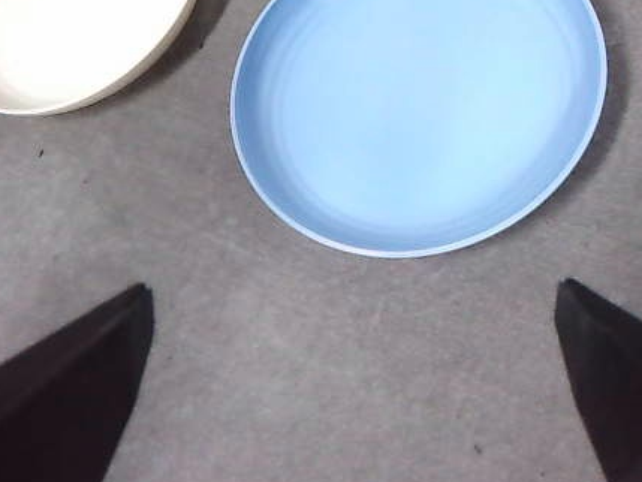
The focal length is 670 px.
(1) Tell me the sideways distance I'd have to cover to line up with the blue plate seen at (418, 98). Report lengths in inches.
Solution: right: 1.4 inches
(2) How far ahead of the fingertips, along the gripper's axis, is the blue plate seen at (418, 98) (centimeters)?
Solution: about 25.0 centimeters
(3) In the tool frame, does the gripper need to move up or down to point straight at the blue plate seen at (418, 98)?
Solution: down
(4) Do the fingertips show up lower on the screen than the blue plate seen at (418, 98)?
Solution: yes
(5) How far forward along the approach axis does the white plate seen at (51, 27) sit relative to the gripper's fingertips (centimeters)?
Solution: about 36.1 centimeters
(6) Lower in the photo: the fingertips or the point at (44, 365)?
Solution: the point at (44, 365)
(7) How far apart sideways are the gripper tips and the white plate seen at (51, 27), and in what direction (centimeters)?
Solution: left: 20.9 centimeters
